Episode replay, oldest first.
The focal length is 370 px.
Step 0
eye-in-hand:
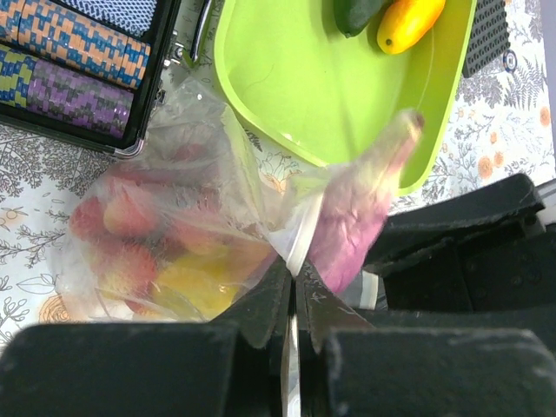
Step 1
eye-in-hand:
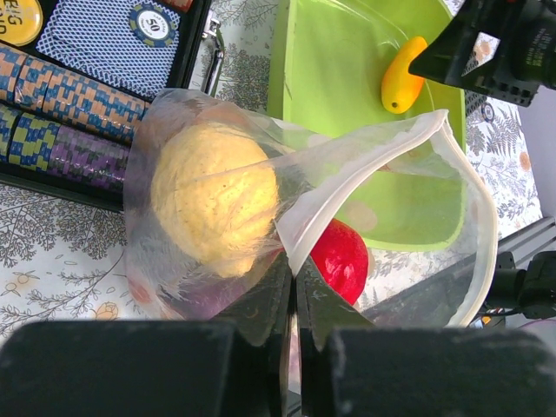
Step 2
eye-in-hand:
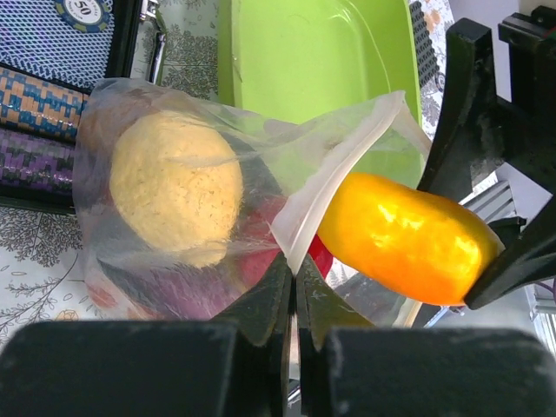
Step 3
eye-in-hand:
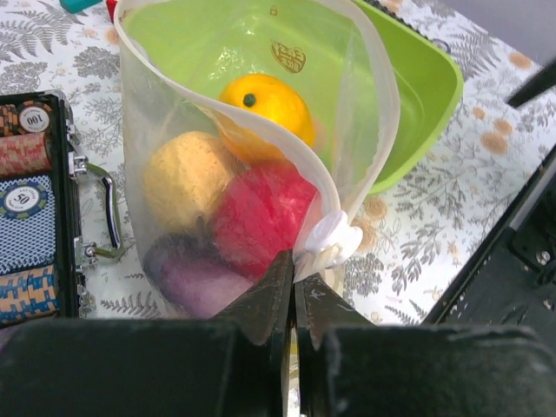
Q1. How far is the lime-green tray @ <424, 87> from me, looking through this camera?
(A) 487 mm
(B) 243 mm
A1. A

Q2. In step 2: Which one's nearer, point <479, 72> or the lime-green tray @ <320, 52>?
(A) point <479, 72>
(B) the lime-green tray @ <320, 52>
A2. A

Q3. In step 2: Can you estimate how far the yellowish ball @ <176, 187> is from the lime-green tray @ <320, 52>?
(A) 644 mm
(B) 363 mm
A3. B

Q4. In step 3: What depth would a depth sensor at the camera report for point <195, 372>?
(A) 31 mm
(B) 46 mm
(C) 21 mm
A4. A

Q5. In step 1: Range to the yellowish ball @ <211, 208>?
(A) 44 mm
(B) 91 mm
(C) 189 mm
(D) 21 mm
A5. C

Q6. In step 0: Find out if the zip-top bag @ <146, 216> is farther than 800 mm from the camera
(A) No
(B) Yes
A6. A

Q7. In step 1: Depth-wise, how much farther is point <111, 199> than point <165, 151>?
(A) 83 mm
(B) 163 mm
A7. A

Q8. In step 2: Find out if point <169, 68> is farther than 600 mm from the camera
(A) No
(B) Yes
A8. A

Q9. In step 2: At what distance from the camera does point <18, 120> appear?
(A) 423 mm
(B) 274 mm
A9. B

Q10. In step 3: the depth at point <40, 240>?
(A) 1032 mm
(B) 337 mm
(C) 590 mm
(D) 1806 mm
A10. B

